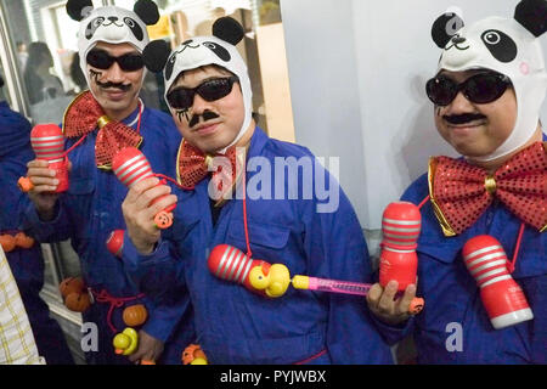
Is the red bow tie @ (107, 129) farther from the camera than the black sunglasses @ (468, 88), or is it the other way around?
red bow tie
How far back from the lens is the red string cord @ (244, 216)? (Unit: m) Number only.
1.33
Of the red plastic cup toy @ (496, 282) and the spot at pixel (154, 332), which sits deeper in the scene?
spot at pixel (154, 332)
I'm checking: the spot at pixel (479, 193) further than 3 metres from the camera?
nope
The black sunglasses @ (468, 88) to the red string cord @ (244, 216), how far? (Unit: m) Number only.
0.45
how far away is the spot at pixel (48, 112) from the camera in this shot
(Unit: m) Number only.
2.00
